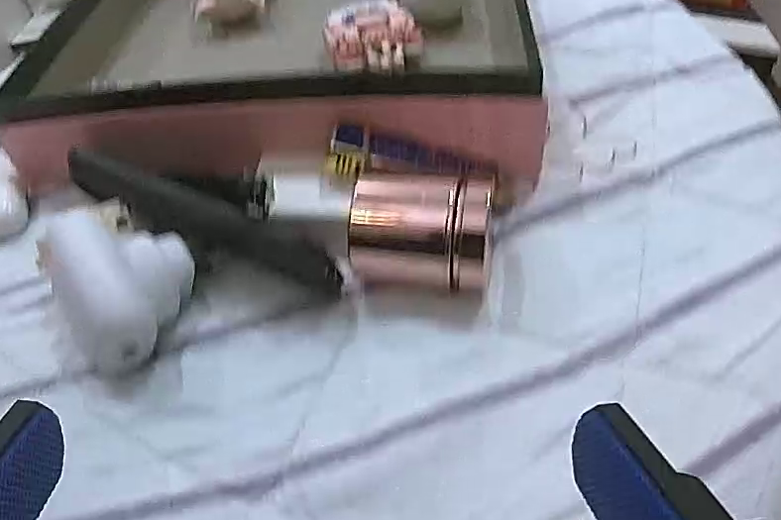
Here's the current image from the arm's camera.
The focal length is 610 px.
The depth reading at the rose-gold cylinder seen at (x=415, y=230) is 0.219 m.
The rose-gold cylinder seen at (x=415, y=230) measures 0.051 m across.
